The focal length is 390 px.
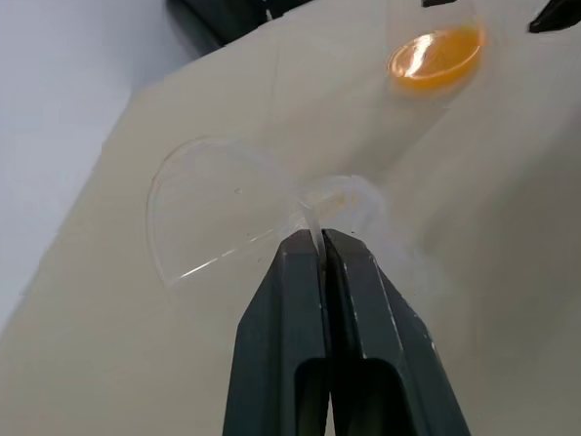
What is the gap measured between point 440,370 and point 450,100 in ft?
1.19

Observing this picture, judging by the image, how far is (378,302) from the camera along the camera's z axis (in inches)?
2.58

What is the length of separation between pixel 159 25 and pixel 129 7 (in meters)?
0.07

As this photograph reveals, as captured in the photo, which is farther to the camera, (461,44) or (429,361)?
(461,44)

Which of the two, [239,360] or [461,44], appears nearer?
[239,360]

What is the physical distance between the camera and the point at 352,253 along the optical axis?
0.08 m

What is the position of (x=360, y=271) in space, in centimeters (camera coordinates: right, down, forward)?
(1.3, 1.0, 7.2)

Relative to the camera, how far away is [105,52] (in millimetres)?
810

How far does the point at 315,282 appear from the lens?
0.07 metres

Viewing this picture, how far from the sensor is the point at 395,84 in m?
0.41

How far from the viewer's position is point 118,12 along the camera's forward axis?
84.3 cm

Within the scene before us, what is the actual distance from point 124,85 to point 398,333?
90.7cm

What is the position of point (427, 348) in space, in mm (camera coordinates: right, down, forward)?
(22, 21, 61)

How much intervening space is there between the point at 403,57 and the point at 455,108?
10.4 cm

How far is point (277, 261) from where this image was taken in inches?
2.99

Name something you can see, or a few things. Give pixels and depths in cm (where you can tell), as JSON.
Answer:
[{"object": "orange liquid", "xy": [435, 58], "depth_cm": 39.1}, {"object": "small clear plastic funnel", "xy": [231, 210]}]

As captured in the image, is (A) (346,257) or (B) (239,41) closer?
(A) (346,257)

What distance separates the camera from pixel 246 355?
61 mm
